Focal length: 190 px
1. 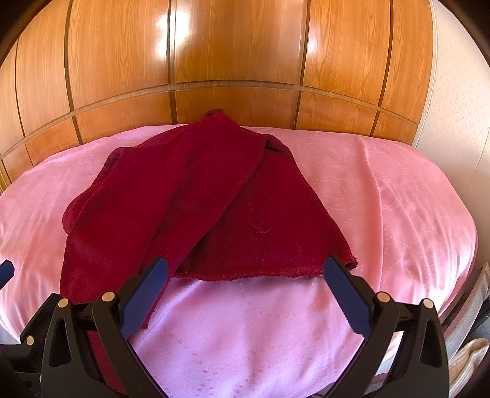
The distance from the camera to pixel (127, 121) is 0.472m.
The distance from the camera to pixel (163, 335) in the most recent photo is 0.154m.
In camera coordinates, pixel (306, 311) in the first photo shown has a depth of 0.182m.
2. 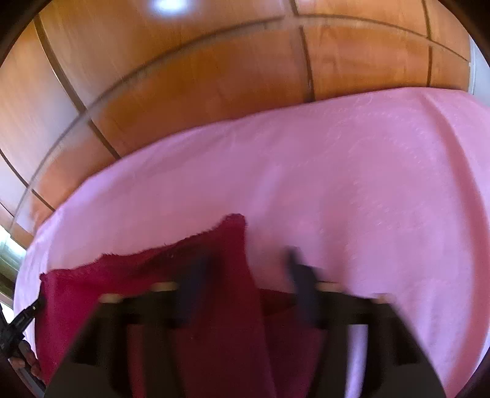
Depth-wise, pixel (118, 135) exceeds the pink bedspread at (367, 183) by 0.147m.
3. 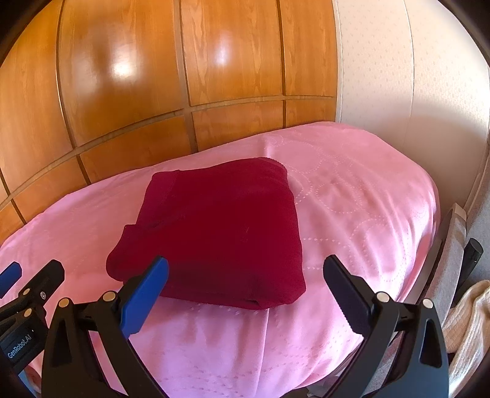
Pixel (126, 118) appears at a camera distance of 0.425m.
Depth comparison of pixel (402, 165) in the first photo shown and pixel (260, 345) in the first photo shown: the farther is pixel (402, 165) in the first photo shown.
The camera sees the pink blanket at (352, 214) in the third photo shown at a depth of 0.277m.
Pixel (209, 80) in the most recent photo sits 0.483m from the camera.
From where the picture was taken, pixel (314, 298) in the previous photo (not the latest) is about 0.074m away.
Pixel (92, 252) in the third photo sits 0.249m from the camera.
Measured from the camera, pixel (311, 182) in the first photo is 0.357m away.
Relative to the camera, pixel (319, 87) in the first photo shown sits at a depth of 0.484m.
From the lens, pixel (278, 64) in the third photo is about 0.541m away.
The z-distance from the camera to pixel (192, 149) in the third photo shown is 0.591m.
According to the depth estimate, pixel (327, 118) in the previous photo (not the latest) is 0.196m from the camera.
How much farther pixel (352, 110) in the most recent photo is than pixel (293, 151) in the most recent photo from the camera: 0.252m.
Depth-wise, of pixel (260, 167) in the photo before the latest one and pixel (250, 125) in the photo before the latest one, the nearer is pixel (260, 167) in the photo before the latest one.
